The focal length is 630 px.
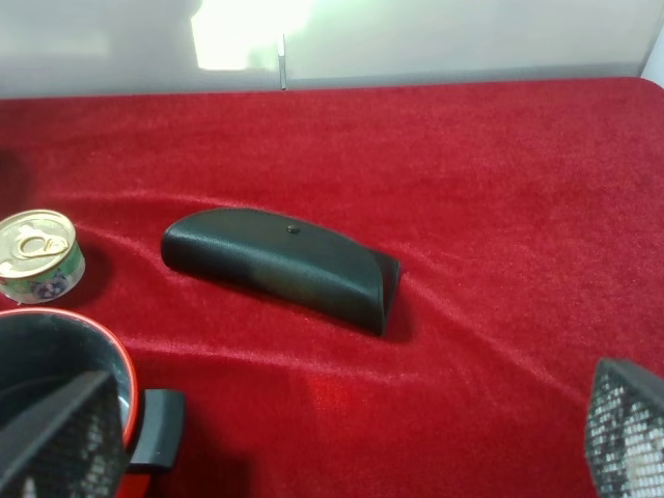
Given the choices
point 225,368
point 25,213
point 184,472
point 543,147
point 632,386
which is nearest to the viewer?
point 632,386

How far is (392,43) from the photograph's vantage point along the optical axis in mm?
665

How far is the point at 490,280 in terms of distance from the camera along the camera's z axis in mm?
492

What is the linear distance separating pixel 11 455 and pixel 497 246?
18.54 inches

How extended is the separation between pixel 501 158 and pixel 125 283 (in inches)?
13.86

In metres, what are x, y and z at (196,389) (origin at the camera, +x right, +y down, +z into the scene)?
(-0.092, 0.093, 0.423)

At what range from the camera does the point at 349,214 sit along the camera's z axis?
53.7 centimetres

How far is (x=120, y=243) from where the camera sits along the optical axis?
0.509m

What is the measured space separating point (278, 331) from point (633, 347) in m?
0.254

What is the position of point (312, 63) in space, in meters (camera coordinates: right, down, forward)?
(-0.023, -0.198, 0.672)

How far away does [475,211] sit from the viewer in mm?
544

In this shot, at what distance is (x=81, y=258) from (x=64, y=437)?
42.5 cm

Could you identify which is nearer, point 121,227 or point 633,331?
point 633,331

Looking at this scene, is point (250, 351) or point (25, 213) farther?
point (25, 213)

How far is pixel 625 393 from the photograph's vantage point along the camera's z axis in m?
0.098

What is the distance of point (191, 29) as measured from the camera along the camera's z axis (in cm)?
63.0

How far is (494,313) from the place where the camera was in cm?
47.1

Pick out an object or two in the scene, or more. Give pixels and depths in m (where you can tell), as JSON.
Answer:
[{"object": "black glasses case", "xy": [281, 268]}, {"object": "small tin can", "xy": [40, 256], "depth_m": 0.457}]
